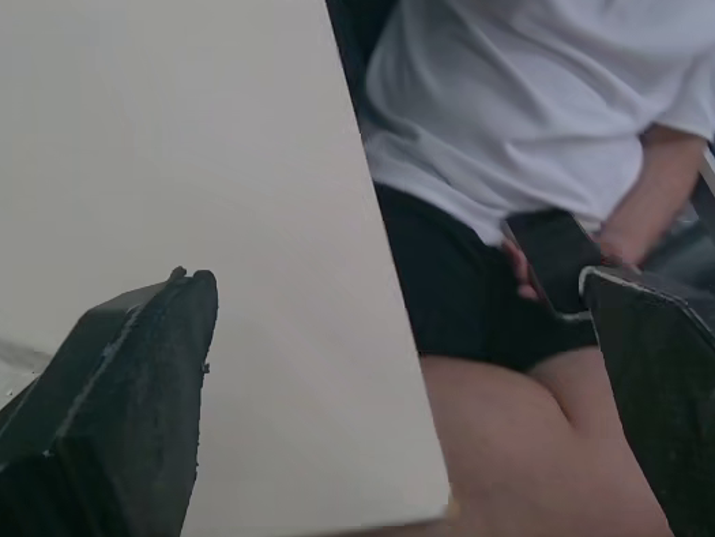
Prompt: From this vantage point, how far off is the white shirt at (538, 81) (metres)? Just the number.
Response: 0.564

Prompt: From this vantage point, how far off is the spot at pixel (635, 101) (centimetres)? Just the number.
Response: 58.1

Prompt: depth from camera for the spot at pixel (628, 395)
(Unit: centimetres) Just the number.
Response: 8.5

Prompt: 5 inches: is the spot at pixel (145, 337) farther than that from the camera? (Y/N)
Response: N

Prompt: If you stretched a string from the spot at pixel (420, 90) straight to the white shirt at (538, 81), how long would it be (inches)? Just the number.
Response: 5.1

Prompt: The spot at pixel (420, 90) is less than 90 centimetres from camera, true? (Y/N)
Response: Y

